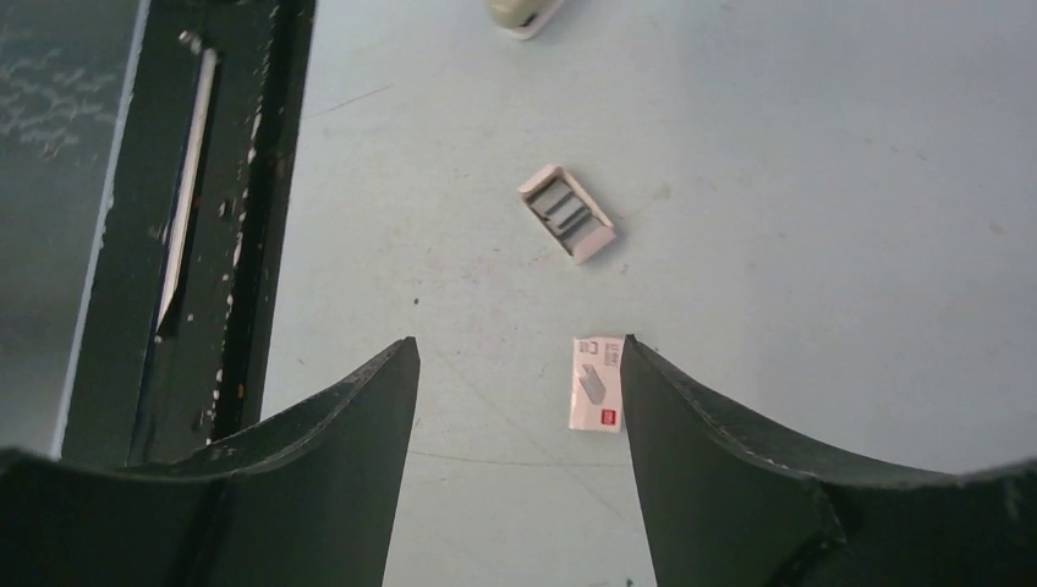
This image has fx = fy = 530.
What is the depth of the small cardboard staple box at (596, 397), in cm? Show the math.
Real size ≈ 5.3 cm
Edge pixels: (595, 430), (600, 338)
Size in the image = √((600 - 595)² + (430 - 338)²) = 92 px
Distance from the camera = focal length · real size / size in the image = 530 · 5.3 / 92 = 30.5 cm
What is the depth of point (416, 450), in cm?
33.7
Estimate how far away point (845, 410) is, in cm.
29.9
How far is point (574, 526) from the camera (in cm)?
31.3
